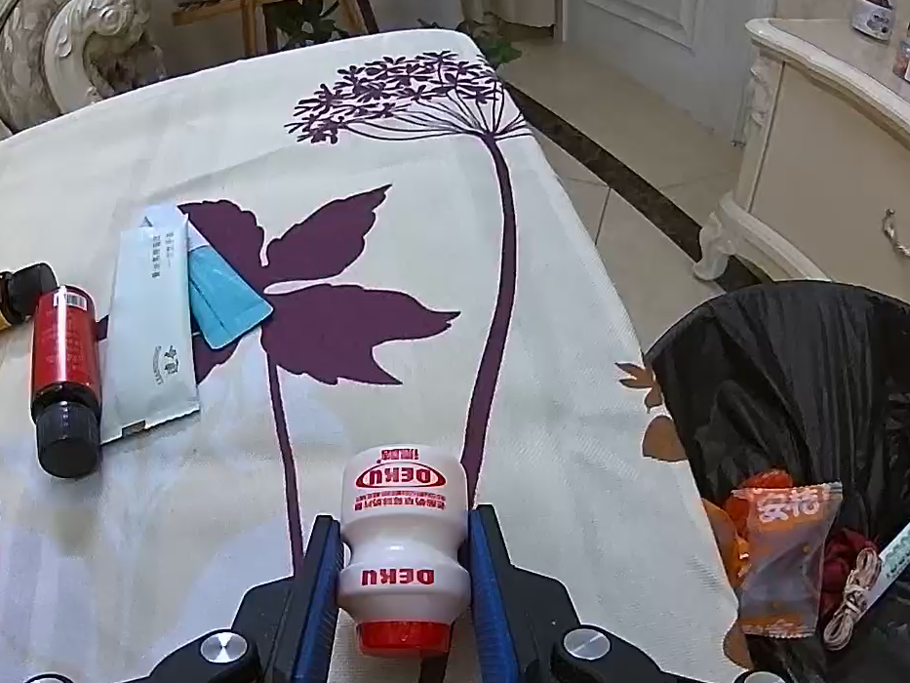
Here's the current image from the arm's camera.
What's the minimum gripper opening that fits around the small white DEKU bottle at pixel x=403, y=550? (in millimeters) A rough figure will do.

20

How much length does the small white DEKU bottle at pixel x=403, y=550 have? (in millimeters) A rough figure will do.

40

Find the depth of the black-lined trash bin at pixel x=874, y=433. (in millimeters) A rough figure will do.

276

